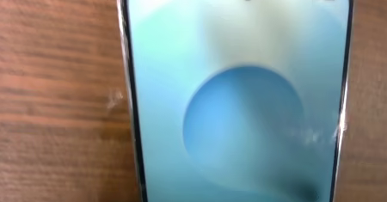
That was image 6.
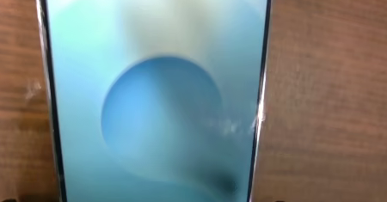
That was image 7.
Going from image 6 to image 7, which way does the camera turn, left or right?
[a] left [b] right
[b] right
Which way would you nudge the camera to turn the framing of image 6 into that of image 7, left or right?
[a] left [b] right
[b] right
